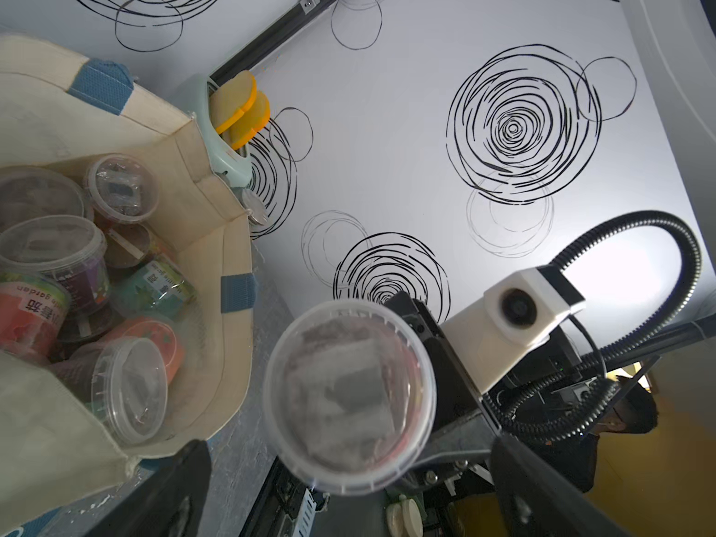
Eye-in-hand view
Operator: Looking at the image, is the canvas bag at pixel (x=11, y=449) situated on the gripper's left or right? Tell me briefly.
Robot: Left, I think.
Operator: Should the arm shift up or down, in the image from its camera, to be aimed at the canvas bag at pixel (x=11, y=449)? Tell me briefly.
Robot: Down in the wrist-cam view.
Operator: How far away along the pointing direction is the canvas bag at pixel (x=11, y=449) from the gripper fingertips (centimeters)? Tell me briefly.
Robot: Roughly 2.7 cm ahead of the tips.
